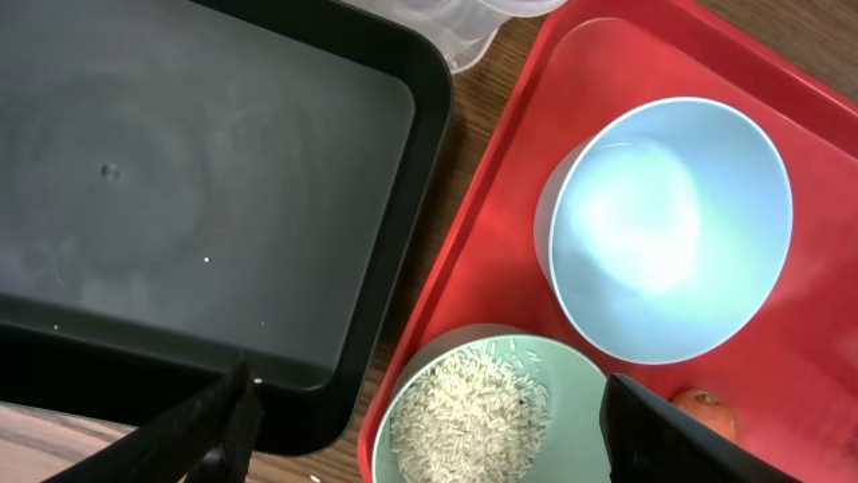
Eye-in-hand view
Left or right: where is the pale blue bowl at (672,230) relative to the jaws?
right
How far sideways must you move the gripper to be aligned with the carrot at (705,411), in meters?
right: 0.156 meters
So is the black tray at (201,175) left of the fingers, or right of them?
left
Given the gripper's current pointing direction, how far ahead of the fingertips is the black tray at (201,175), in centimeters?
about 12.6 centimeters
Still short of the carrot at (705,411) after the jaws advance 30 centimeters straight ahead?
no
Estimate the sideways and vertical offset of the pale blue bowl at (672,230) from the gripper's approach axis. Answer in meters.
right: 0.136 meters and down: 0.028 meters
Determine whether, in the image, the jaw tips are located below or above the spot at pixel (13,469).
above
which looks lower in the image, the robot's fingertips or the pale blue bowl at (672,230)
the robot's fingertips
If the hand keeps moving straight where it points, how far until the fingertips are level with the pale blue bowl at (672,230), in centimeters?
about 15.0 centimeters
